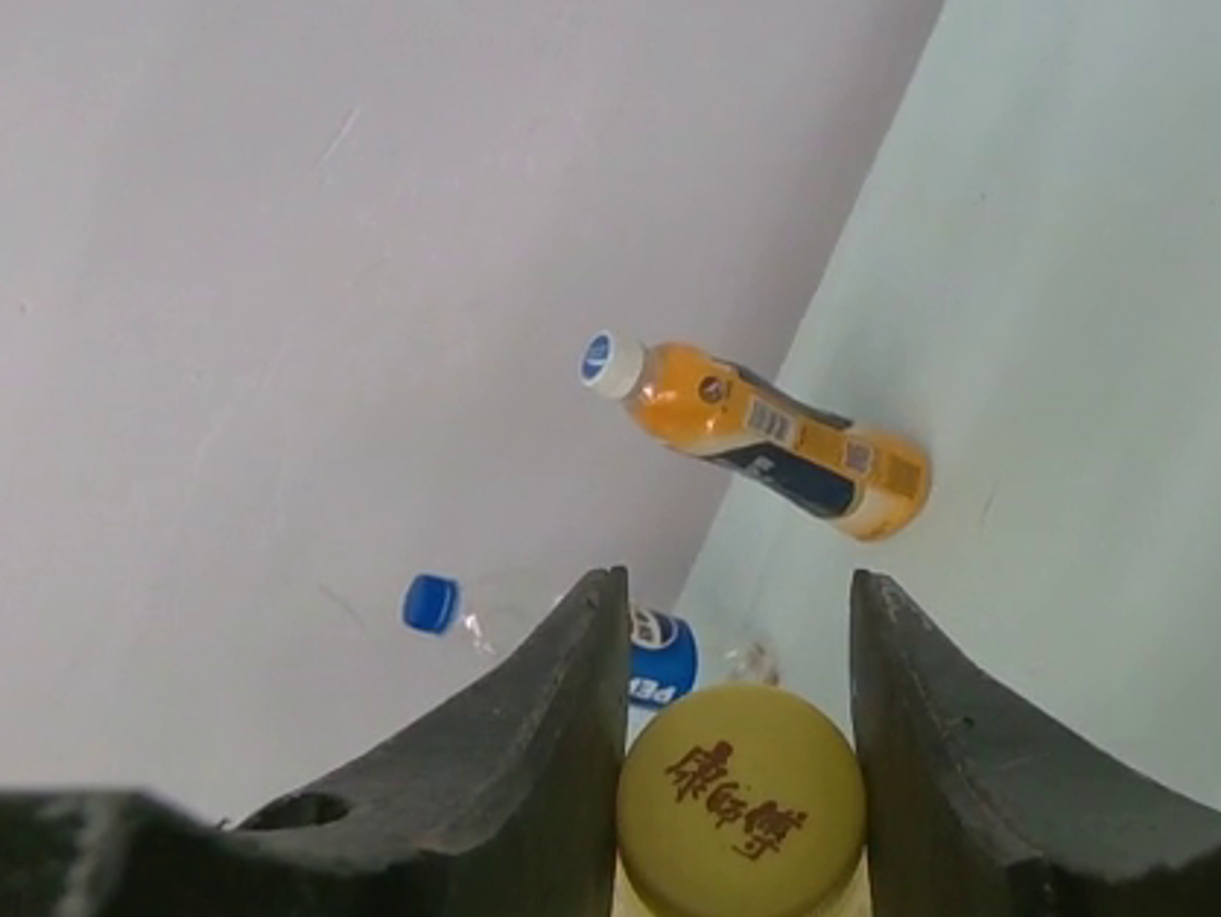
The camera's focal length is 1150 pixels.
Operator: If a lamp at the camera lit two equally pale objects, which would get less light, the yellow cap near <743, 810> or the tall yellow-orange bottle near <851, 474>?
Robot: the tall yellow-orange bottle
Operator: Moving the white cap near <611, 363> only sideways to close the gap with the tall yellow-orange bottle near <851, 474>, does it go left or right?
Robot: right
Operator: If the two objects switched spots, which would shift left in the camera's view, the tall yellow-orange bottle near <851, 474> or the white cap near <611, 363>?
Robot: the tall yellow-orange bottle
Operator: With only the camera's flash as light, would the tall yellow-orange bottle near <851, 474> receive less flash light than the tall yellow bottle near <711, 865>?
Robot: yes
